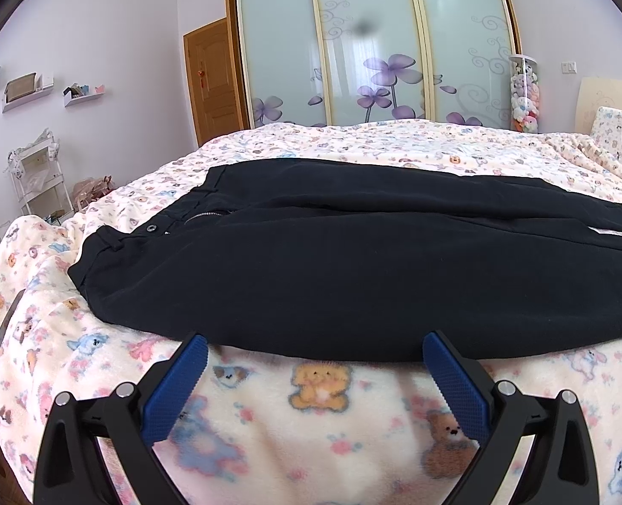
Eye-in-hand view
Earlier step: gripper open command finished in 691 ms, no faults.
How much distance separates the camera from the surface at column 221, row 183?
Looks like 456 millimeters.
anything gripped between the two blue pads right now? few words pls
No, nothing gripped
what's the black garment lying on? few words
A patterned blanket on a bed
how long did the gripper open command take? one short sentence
The gripper open command took 691 ms.
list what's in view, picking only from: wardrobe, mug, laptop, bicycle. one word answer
Wardrobe
